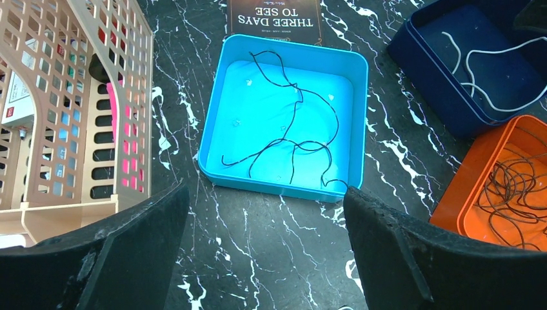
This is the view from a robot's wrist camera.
quick one: does the book move right or left to get to the peach plastic lattice basket at <75, 174>? Format: JSON
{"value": "left"}
Seen in this image, does the gripper lie left or right of the teal rounded-corner plastic tray at <251, 104>? Format: JSON
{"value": "right"}
I need the image direction: is the peach plastic lattice basket at <75, 174> up or down from the book in this shot? Format: JSON
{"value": "down"}
For moving the teal rounded-corner plastic tray at <251, 104> to the book, state the direction in the image: up or down. Format: JSON
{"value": "up"}
